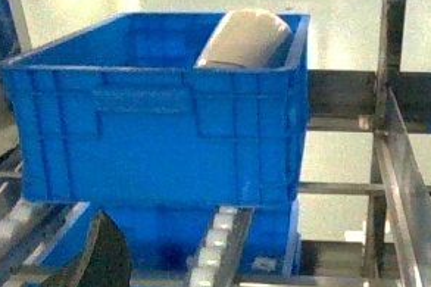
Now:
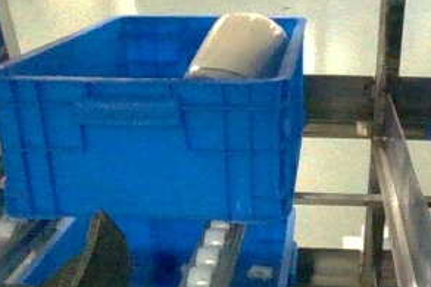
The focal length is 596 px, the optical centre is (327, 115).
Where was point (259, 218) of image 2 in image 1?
[266, 203]
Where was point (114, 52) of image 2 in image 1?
[124, 46]
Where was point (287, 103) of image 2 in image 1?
[293, 93]
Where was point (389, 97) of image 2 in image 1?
[390, 91]
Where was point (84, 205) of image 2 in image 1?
[98, 190]
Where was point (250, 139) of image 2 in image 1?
[258, 126]
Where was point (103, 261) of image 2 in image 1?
on the gripper
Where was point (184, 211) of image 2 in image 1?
[194, 195]
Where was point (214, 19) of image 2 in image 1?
[220, 15]
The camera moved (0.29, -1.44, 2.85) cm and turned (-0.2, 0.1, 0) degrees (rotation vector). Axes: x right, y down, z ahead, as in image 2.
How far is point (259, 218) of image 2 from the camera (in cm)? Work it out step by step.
Same point in image 1: (266, 203)
Lens distortion: small
With the camera's turn undone = (266, 203) rotated by (0.2, -0.1, 0) degrees = (265, 201)
Disparity in y = 201 - 218 = -17 px
Pixels from centre = 201 - 115 = 86 px
Depth = (focal length * move down - pixels from centre * move ahead) / disparity = (596 * (-1.44) - 86 * 2.85) / (-17) = (-858.24 - 245.1) / (-17) = -1103.34 / (-17) = 64.9 cm
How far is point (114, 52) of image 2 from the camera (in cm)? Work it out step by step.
Same point in image 1: (124, 46)
Lens distortion: small
With the camera's turn undone = (124, 46) rotated by (0.2, -0.1, 0) degrees = (123, 44)
Disparity in x = 123 - 114 = 9 px, too small to triangulate
Depth by eye: about 93.9 cm
